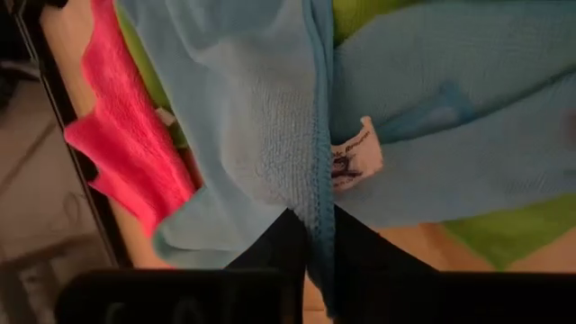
Q1. Which has the larger depth value, the spot at column 155, row 22 or the spot at column 90, row 61?
A1. The spot at column 90, row 61 sits farther back.

Q2. Find the distance between the spot at column 520, row 234 and the camera.
A2. Around 16.5 centimetres.

Q3. Between the spot at column 485, row 226 and the spot at column 165, row 32, how far is it?
A3. Around 27.9 centimetres, point to point.

Q4. Estimate how far from the lens the spot at column 124, row 239 is.
A4. Approximately 39.8 centimetres.

